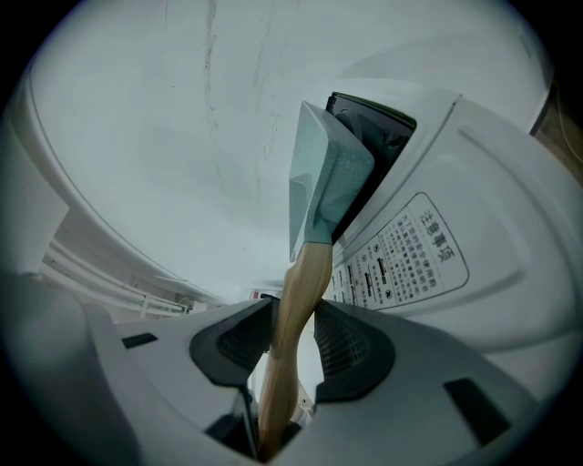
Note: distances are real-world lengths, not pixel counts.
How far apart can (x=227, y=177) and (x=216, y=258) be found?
27.57 inches

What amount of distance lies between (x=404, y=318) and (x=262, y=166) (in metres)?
0.375

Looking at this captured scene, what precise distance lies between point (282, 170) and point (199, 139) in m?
0.223

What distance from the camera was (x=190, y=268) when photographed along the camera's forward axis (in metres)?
1.139

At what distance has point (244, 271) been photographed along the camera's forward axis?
106.3 cm

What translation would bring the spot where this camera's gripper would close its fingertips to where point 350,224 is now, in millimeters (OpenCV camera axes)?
(54, -59, 3)

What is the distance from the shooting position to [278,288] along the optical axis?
1.544 m

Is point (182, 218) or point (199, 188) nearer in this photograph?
point (199, 188)

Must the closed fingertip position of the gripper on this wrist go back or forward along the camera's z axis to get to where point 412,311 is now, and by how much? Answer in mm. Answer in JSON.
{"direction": "back", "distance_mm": 65}

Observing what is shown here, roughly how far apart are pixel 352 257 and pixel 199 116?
385 millimetres

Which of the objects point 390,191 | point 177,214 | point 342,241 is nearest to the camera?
point 390,191

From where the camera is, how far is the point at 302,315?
0.098m

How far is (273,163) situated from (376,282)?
1.110ft

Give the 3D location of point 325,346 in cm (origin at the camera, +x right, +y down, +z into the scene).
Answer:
(2.5, 8.7, 8.6)

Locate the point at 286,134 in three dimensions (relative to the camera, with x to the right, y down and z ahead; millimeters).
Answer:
(-14, -213, 263)

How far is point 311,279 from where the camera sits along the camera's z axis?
9.9 cm

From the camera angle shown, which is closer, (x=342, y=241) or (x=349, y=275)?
(x=349, y=275)

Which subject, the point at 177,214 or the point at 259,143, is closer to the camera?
the point at 259,143

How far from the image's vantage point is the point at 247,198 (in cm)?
42.2

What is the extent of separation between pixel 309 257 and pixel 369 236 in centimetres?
4.4

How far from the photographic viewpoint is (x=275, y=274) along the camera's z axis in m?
1.080

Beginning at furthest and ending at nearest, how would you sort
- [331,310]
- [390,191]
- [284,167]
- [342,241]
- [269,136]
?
1. [284,167]
2. [269,136]
3. [342,241]
4. [331,310]
5. [390,191]

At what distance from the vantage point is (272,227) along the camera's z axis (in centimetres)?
55.2

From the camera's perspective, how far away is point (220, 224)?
539 mm

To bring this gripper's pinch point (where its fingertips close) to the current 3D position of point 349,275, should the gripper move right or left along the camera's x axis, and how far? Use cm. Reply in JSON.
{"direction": "right", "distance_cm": 5.0}

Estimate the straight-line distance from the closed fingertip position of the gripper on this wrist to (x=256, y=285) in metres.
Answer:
1.540

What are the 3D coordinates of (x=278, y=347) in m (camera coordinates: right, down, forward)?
(-0.012, 0.097, 0.095)
